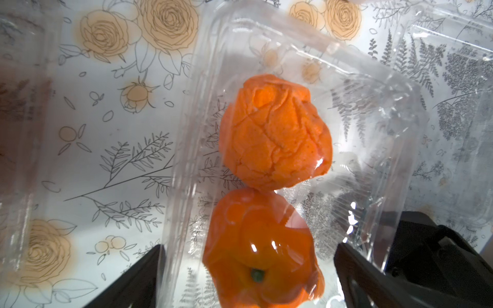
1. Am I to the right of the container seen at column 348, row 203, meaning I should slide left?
No.
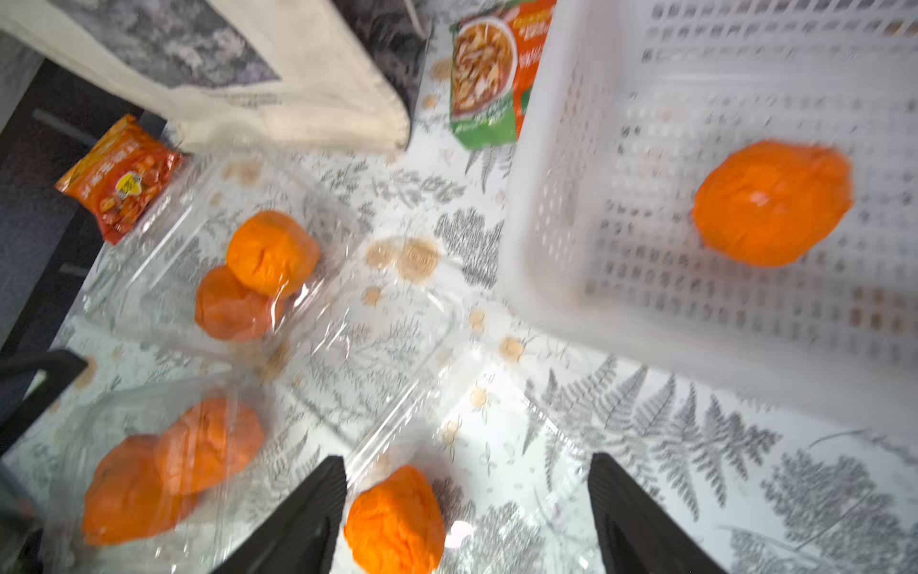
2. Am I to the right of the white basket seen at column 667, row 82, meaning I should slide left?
No.
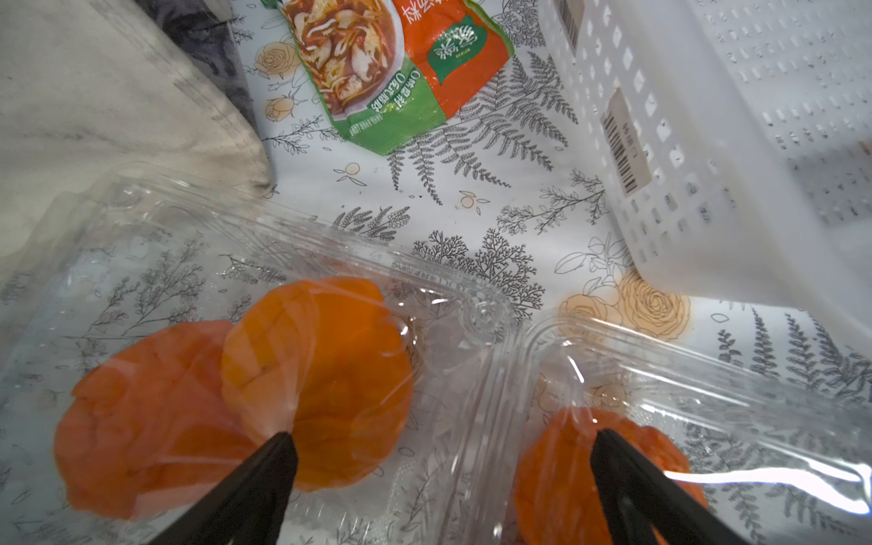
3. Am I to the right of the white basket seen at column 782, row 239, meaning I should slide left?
No.
